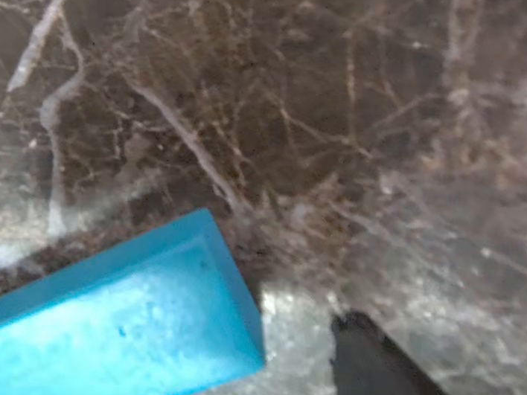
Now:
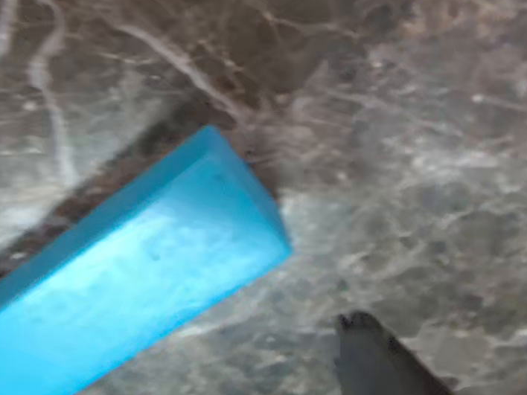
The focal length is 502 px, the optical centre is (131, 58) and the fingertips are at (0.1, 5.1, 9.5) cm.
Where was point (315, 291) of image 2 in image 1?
out of view
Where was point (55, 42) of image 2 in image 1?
[71, 88]
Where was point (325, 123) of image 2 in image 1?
[323, 238]
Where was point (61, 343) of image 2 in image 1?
out of view
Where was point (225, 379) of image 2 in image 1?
out of view
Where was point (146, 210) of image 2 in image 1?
[123, 279]
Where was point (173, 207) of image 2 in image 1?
[151, 284]
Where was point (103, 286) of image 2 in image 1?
[64, 348]
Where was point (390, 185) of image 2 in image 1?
[380, 321]
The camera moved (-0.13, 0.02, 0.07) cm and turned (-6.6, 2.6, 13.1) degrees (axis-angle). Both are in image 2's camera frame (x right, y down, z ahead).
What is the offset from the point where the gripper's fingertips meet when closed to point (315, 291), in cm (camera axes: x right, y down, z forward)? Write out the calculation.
Same point in image 1: out of view, so can't triangulate
Depth ≈ 12.7 cm
Right of the camera ≈ 4.7 cm
Down from the camera ≈ 5.5 cm
From the fingertips = (right, down, depth) − fingertips = (4.7, 5.5, 12.7) − (0.1, 5.1, 9.5) = (4.6, 0.4, 3.2) cm
Between the fingers? no
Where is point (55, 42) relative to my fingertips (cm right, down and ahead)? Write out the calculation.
Same point in image 1: (71, 88)
Lens distortion: small
With the camera's turn undone = (71, 88) rotated by (6.6, -2.6, -13.1) degrees = (50, 46)
Shift in x = 50 − 55 = -5 px, too small to triangulate
Depth ≈ 11.4 cm
Right of the camera = (x − centre x) × depth / focal length = (55 − 131) × 11.4 / 502 = -1.7 cm
Down from the camera = (y − centre y) × depth / focal length = (42 − 58) × 11.4 / 502 = -0.4 cm
From the fingertips = (right, down, depth) − fingertips = (-1.7, -0.4, 11.4) − (0.1, 5.1, 9.5) = (-1.8, -5.5, 1.9) cm
Between the fingers? no
